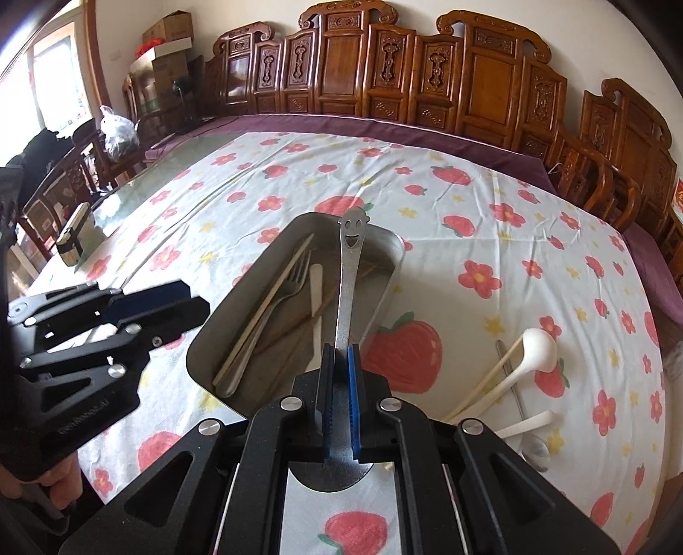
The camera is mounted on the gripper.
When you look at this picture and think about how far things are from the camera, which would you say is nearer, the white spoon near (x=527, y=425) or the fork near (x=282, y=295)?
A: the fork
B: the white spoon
B
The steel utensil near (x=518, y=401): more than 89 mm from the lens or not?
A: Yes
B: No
A
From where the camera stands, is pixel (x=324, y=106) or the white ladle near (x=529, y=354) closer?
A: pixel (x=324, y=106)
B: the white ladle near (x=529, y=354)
B
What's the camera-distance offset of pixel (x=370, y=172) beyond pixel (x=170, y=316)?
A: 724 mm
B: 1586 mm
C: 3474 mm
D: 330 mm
D
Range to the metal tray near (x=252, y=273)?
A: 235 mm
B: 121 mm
A
